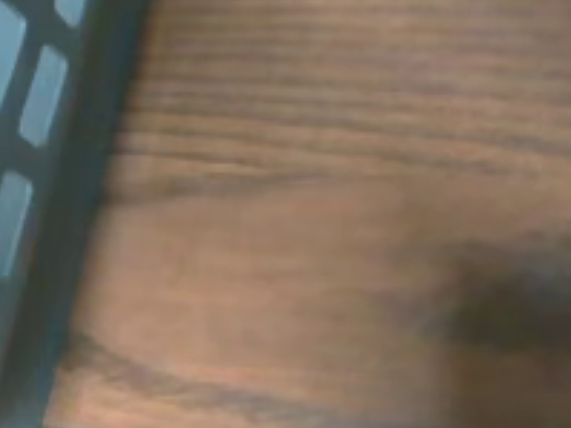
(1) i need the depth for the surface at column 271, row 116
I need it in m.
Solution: It's about 0.286 m away.
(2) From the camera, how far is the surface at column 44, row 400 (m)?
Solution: Estimated at 0.284 m.
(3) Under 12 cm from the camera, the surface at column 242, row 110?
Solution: No.
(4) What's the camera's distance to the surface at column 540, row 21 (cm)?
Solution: I'd estimate 26.1 cm.
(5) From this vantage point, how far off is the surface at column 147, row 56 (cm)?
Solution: Approximately 31.2 cm.
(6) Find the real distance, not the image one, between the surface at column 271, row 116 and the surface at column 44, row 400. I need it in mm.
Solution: Around 107 mm.
